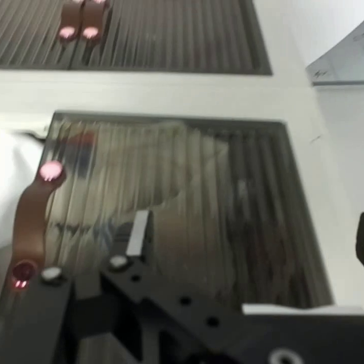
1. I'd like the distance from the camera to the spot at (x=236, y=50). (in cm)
Somewhere near 38.3cm.
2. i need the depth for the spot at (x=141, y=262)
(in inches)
Maybe 4.6in.
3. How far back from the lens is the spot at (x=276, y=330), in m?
Maybe 0.079m.
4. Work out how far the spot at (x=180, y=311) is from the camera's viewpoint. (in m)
The depth is 0.088m.
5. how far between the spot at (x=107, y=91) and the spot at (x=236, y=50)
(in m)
It's about 0.140m.
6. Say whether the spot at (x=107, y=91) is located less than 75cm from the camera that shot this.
yes
